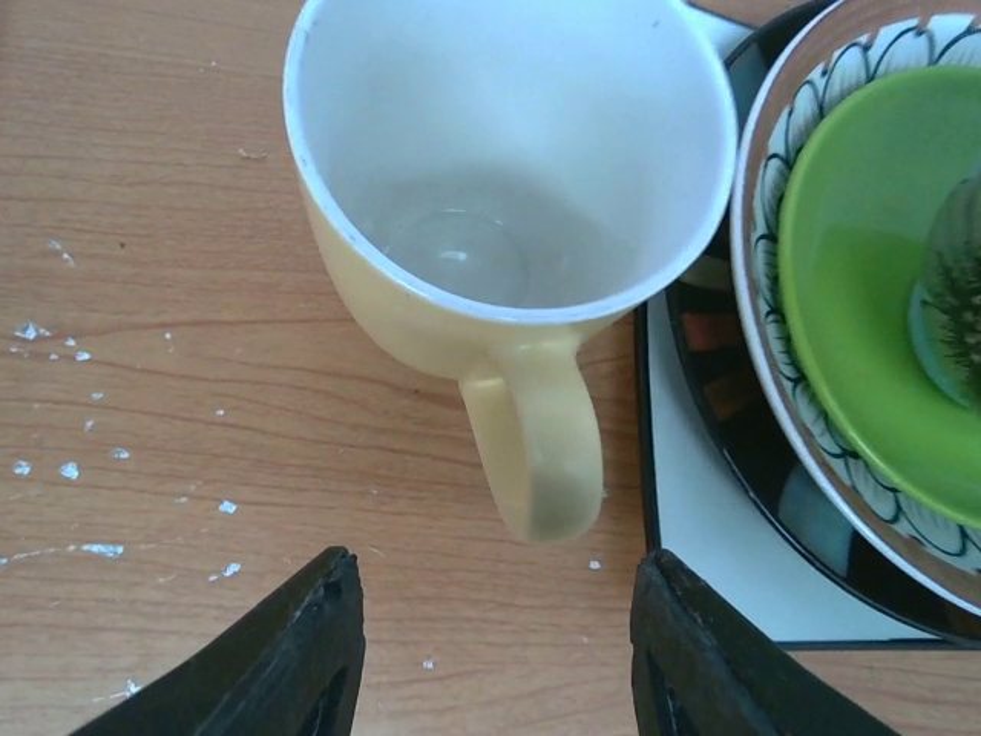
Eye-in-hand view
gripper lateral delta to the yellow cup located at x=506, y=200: 2 mm right
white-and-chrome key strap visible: no
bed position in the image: not in the image
